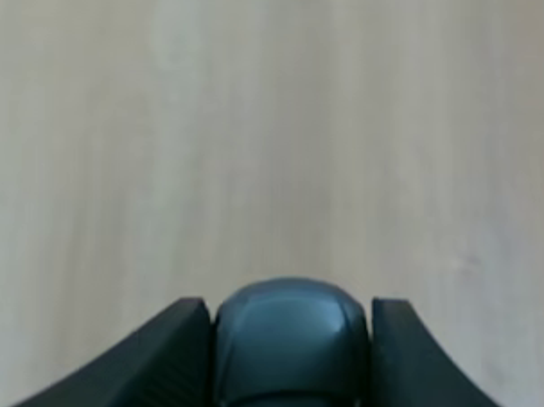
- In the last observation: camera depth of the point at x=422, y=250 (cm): 29.3
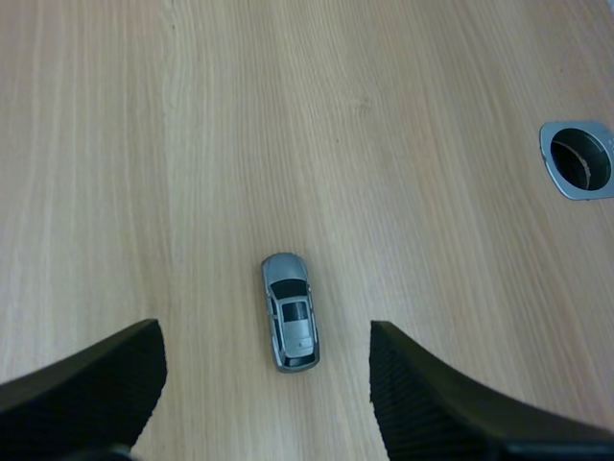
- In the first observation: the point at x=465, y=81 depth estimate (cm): 31.3
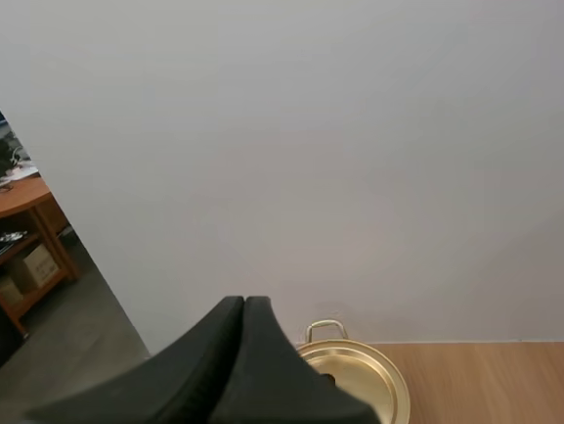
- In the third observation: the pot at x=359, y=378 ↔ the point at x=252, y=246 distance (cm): 21.0
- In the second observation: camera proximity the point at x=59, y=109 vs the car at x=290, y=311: car at x=290, y=311
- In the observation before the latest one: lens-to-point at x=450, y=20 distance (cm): 31.6
